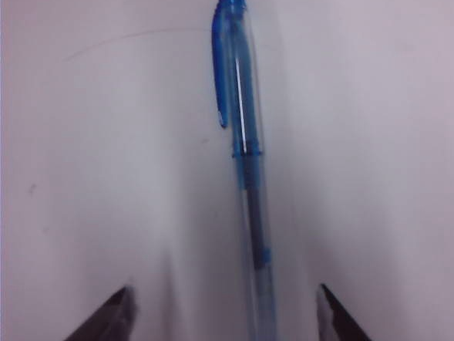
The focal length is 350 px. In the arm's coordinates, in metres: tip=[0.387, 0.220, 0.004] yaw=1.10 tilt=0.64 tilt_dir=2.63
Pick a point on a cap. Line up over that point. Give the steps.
Cap: at (235, 72)
Where the gripper would land: (227, 254)
Gap right in the image: about 0.002 m
Gap up in the image: about 0.074 m
Image right, in the arm's axes = (cos(yaw), sin(yaw)) = (cos(1.10), sin(1.10)) = (0.454, 0.891)
Image up, in the arm's axes = (-sin(yaw), cos(yaw)) = (-0.891, 0.454)
Move = gap right * image right + gap up * image up = 0.002 * (0.454, 0.891) + 0.074 * (-0.891, 0.454) = (-0.065, 0.035) m
Goal = tip + move = (0.387, 0.220) + (-0.065, 0.035) = (0.322, 0.255) m
Distance to move = sqrt((-0.065)^2 + 0.035^2) = 0.074 m
Lined up already (within 0.02 m)? 0.074 >= 0.02, so no
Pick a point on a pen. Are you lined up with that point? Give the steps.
Pen: at (250, 203)
Where the gripper would land: (227, 254)
Gap right in the image: about 0.009 m
Gap up in the image: about 0.022 m
Image right, in the arm's axes = (cos(yaw), sin(yaw)) = (cos(1.10), sin(1.10)) = (0.454, 0.891)
Image up, in the arm's axes = (-sin(yaw), cos(yaw)) = (-0.891, 0.454)
Move = gap right * image right + gap up * image up = 0.009 * (0.454, 0.891) + 0.022 * (-0.891, 0.454) = (-0.016, 0.018) m
Goal = tip + move = (0.387, 0.220) + (-0.016, 0.018) = (0.371, 0.238) m
Distance to move = sqrt((-0.016)^2 + 0.018^2) = 0.024 m
Lined up (within 0.02 m)? 0.024 >= 0.02, so no
